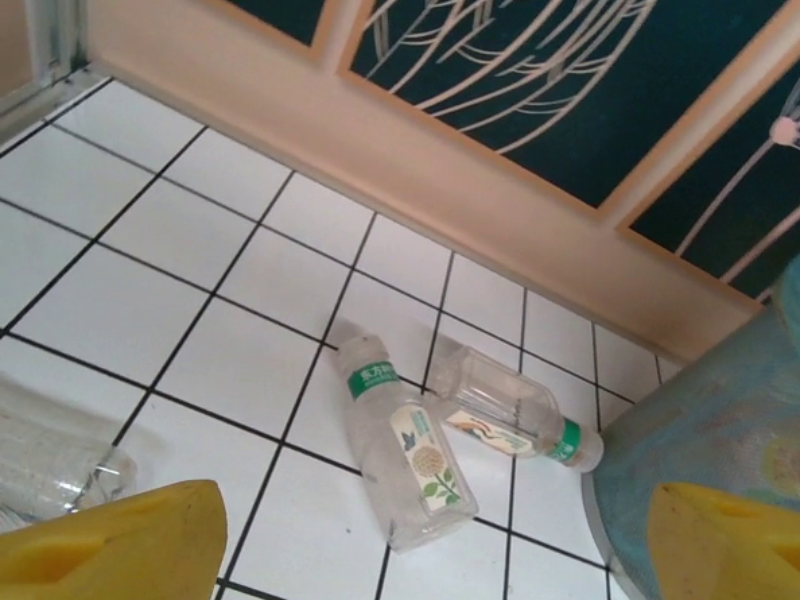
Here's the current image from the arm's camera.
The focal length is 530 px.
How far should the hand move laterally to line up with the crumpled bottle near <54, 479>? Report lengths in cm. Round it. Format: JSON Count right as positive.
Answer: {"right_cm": -23}
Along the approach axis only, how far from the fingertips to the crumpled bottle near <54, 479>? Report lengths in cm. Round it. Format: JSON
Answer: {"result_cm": 17}
